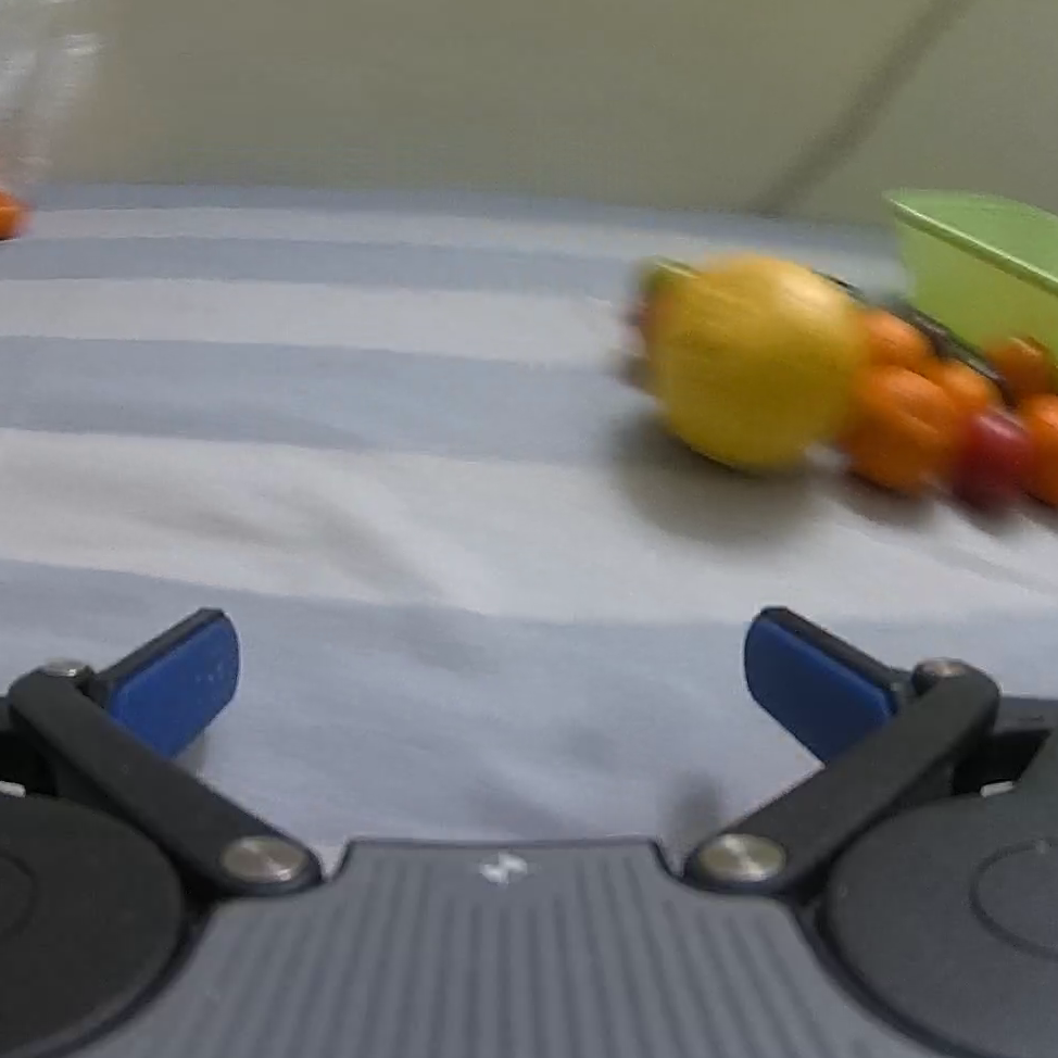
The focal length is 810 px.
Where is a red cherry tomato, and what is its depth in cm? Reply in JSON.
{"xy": [992, 464], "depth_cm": 22.3}
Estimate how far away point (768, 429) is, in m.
0.219
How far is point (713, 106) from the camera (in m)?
0.481
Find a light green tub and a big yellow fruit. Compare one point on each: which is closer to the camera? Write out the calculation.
Light green tub: pixel (998, 268), depth ≈ 29.9 cm
Big yellow fruit: pixel (763, 347), depth ≈ 21.4 cm
Compare the depths: 21.4 < 29.9
Closer to the camera: big yellow fruit
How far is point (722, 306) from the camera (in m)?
0.222
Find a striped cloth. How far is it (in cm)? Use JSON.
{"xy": [359, 425], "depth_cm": 24.7}
